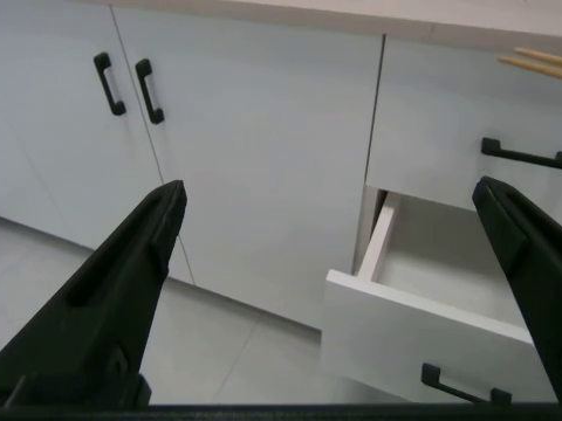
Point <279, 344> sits 0.930 meters from the camera.
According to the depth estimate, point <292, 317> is 0.856 meters from the camera.
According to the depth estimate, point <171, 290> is 1.041 meters from the camera.
